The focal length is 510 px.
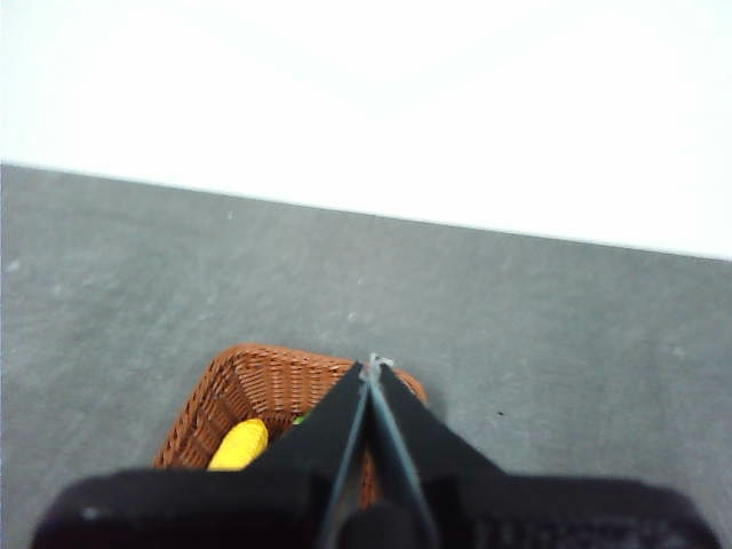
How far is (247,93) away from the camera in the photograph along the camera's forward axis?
632mm

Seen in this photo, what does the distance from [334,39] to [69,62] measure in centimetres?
34.8

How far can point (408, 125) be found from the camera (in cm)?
61.9

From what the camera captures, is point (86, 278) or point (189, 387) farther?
point (86, 278)

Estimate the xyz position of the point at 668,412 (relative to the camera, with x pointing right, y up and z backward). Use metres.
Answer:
(0.284, -0.135, -0.501)

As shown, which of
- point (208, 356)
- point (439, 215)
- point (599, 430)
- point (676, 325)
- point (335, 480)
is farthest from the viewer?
point (439, 215)

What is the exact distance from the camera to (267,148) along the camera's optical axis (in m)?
0.678

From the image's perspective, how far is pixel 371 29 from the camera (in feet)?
1.828

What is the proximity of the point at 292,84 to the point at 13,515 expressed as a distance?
0.503m

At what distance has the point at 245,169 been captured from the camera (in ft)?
2.322

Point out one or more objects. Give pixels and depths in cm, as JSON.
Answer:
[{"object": "basket", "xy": [246, 388], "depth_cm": 46.4}, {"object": "corn", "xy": [238, 446], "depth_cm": 40.9}]

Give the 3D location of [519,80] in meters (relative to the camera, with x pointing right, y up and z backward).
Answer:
(0.157, 0.209, -0.562)

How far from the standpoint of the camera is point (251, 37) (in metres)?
0.589

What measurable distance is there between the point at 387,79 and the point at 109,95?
14.41 inches

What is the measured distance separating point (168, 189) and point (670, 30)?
638mm

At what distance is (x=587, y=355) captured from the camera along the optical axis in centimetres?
54.9

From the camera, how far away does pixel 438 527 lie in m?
0.064

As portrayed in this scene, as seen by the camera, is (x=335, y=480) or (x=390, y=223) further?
(x=390, y=223)
